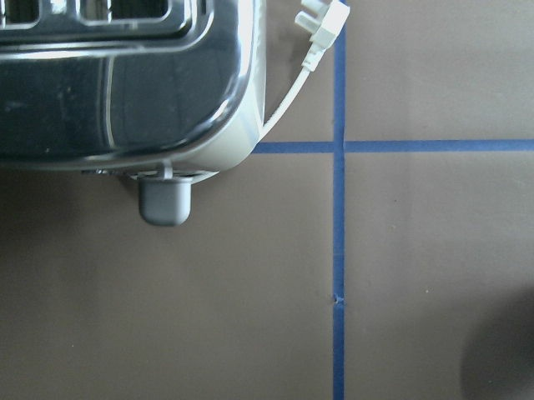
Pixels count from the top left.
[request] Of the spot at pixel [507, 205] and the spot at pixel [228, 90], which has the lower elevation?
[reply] The spot at pixel [507, 205] is lower.
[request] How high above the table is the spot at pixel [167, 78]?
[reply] It's 182 mm up.
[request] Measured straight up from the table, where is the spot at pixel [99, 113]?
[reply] Its height is 182 mm.
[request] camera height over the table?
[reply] It's 339 mm up.
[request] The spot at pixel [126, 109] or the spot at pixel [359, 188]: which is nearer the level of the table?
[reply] It's the spot at pixel [359, 188].
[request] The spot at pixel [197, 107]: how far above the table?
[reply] It's 181 mm up.
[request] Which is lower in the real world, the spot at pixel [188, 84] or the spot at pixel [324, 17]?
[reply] It's the spot at pixel [324, 17].
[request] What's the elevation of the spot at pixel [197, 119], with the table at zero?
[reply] Its height is 180 mm.
